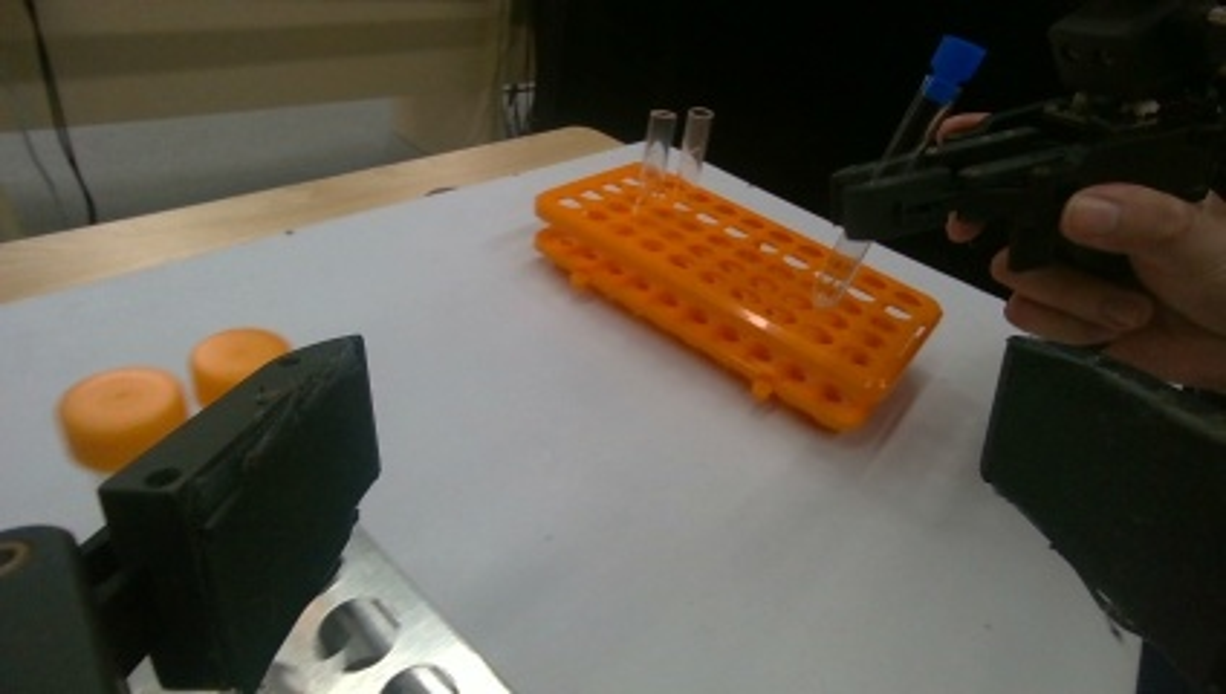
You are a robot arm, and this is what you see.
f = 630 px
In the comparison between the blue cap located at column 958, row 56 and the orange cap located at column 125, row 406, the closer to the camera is the orange cap.
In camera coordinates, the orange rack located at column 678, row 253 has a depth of 38 centimetres.
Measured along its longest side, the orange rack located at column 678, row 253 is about 24 centimetres.
